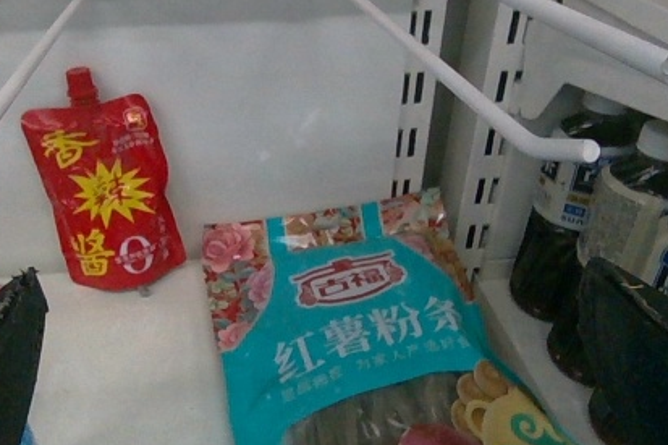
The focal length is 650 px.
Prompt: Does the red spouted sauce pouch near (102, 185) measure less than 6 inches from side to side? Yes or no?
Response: Yes

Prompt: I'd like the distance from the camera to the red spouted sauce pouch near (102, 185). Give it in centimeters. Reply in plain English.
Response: In this image, the depth of the red spouted sauce pouch near (102, 185) is roughly 48.3 centimeters.

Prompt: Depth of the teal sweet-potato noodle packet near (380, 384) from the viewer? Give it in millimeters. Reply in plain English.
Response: The teal sweet-potato noodle packet near (380, 384) lies at roughly 374 millimeters from the camera.

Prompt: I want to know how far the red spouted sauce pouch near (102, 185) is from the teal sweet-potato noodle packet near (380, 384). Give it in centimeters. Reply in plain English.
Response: The distance separating the red spouted sauce pouch near (102, 185) and the teal sweet-potato noodle packet near (380, 384) is roughly 24.1 centimeters.

